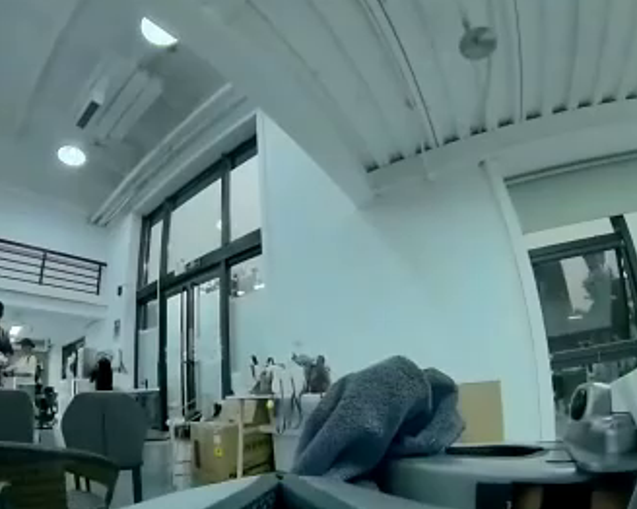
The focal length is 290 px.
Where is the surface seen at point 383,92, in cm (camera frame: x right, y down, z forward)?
(46.0, -113.4, 202.1)

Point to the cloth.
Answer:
(377, 414)

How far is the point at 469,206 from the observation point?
2.391 m

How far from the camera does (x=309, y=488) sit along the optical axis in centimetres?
7.8

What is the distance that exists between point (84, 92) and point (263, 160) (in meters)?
2.784

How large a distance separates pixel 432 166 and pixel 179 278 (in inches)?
146.72

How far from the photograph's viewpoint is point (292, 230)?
125.66 inches

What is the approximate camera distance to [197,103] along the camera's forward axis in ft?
13.807

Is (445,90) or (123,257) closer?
(445,90)

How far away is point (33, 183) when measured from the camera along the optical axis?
4.065 metres

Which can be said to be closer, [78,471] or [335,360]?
[78,471]

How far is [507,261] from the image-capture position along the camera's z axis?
212.3cm

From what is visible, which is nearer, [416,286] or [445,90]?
[445,90]

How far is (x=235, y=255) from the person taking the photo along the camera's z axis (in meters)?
3.845

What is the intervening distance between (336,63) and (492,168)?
1.512m

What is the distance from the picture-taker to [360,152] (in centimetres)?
258.4

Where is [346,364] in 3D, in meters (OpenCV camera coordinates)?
(0.265, 0.946, 2.442)

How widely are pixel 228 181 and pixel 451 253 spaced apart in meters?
3.366
